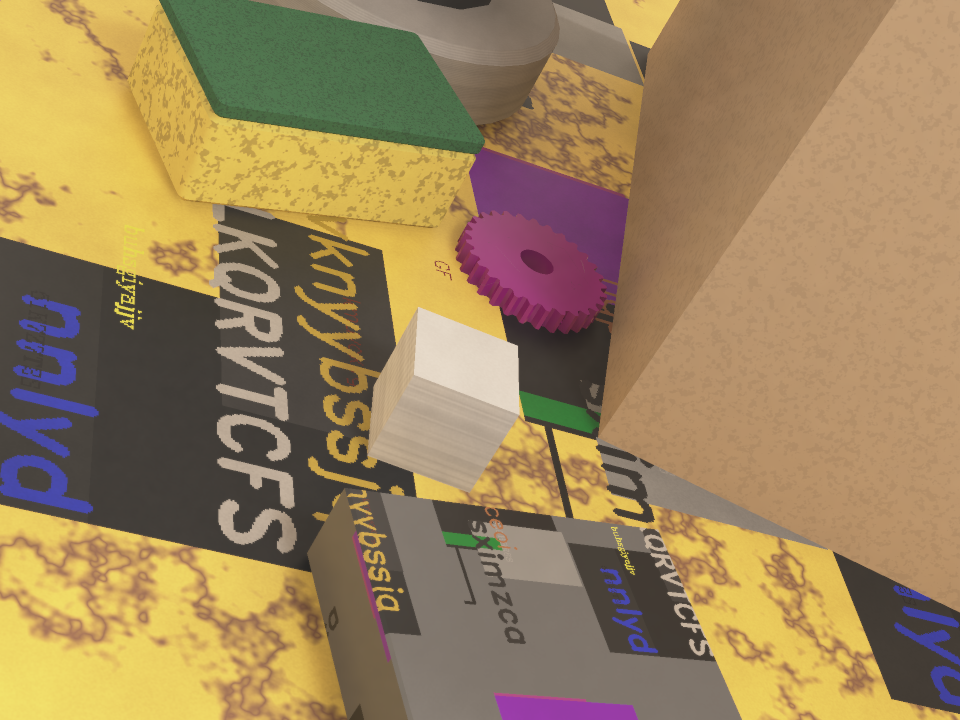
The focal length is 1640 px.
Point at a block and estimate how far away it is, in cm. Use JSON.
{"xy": [444, 400], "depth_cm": 43.7}
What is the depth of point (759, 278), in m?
0.467
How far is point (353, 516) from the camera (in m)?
0.389
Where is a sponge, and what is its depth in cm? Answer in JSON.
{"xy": [301, 113], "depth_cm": 49.2}
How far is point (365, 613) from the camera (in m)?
0.375
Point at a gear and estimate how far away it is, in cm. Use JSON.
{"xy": [530, 272], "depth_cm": 54.4}
